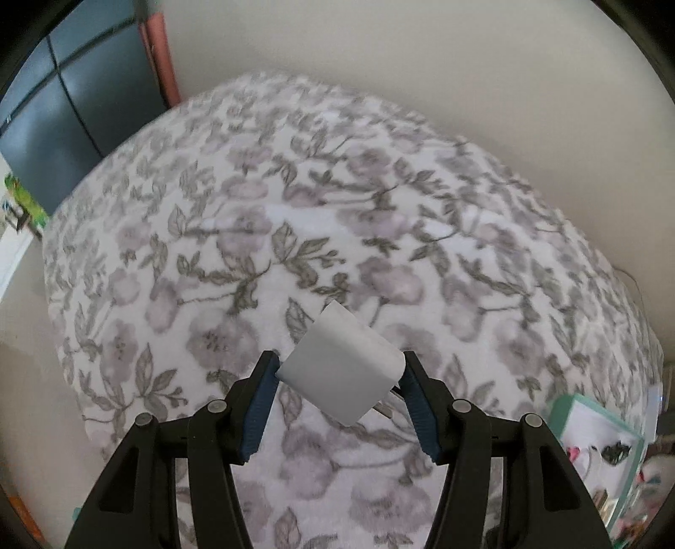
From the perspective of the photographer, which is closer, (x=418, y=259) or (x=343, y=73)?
(x=418, y=259)

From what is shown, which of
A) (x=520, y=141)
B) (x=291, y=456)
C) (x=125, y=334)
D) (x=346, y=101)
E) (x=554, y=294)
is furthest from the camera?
(x=346, y=101)

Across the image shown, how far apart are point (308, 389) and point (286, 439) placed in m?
0.12

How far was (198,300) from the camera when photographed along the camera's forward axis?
228 millimetres

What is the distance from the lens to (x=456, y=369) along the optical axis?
20.8 centimetres

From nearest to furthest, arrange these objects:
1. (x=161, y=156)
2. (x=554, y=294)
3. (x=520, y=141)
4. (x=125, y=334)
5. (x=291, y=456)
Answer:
(x=291, y=456)
(x=125, y=334)
(x=554, y=294)
(x=520, y=141)
(x=161, y=156)

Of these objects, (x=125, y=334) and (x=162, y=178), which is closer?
(x=125, y=334)

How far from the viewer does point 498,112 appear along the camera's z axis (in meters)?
0.29

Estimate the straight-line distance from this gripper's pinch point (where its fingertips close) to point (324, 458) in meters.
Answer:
0.11

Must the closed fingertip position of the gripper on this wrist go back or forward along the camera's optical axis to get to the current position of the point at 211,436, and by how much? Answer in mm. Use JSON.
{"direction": "back", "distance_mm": 73}

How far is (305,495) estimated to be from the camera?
16.2cm

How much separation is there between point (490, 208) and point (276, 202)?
270 mm

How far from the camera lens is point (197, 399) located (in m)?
0.19

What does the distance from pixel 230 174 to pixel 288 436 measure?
31.4 cm

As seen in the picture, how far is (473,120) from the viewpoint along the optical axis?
1.112 feet

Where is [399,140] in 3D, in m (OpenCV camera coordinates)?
(0.096, -0.227, 0.339)

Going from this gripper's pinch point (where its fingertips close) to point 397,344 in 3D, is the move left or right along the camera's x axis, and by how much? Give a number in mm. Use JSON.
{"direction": "right", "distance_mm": 53}

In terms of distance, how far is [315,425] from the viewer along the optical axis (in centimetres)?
18.9

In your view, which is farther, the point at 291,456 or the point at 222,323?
the point at 222,323

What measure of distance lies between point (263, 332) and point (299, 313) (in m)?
0.04

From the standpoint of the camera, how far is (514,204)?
0.971 feet

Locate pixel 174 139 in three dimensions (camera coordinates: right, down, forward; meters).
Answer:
(-0.300, -0.278, 0.352)

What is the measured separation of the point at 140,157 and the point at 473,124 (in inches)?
24.27

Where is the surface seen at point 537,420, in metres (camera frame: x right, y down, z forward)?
(0.064, 0.041, 0.055)

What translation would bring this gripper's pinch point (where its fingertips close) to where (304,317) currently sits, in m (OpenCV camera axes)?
(-0.028, -0.011, 0.095)

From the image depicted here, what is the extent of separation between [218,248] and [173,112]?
0.48 meters

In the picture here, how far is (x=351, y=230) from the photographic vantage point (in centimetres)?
25.8
